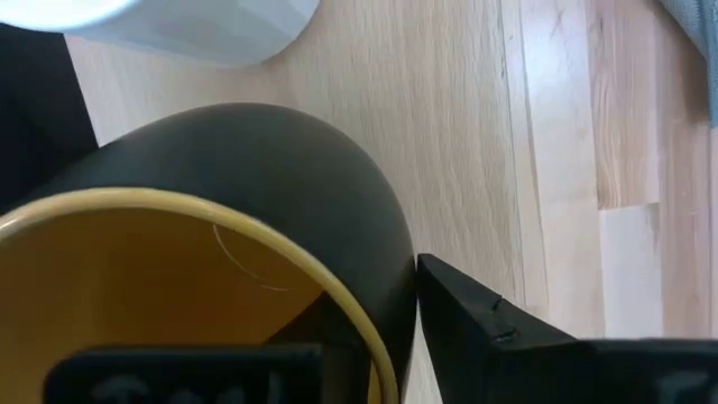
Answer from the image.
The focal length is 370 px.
[request] In a right-to-left scan of the image, is the grey cloth located at (699, 23) met after or before the midpoint?
[reply] before
[request] If each half of the frame held a separate inventory, which half's inventory, left or right, would be missing the grey cloth located at (699, 23)?
[reply] left
[request] With x growing to the right, is centre_x minus the white mug located at (230, 33)'s x greater than zero?
[reply] yes
